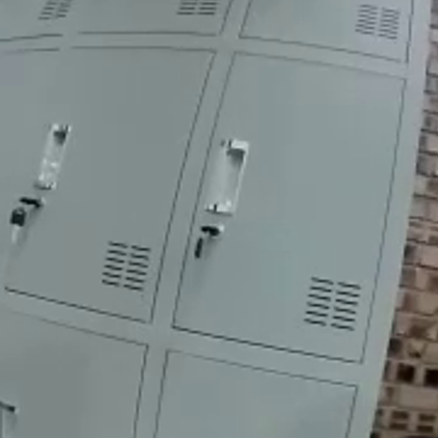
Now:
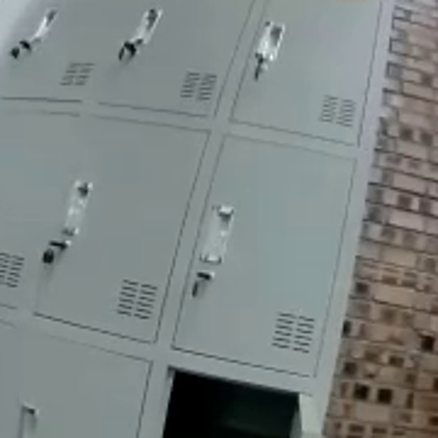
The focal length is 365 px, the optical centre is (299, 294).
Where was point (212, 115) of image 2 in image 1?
[219, 32]
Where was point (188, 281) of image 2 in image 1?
[190, 238]
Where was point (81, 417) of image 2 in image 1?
[66, 415]
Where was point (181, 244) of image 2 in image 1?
[180, 192]
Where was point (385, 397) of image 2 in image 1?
[434, 379]
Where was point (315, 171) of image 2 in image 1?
[353, 93]
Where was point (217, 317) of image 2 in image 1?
[230, 286]
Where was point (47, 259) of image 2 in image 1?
[17, 220]
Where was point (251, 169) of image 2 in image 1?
[270, 93]
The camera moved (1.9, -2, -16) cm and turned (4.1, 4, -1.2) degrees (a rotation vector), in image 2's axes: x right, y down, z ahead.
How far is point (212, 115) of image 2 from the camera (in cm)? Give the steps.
Same point in image 1: (219, 32)
Lens distortion: too large to triangulate
Depth ≈ 67.2 cm
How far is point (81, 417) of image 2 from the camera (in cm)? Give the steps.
Same point in image 1: (66, 415)
Lens distortion: too large to triangulate
Depth ≈ 60.0 cm
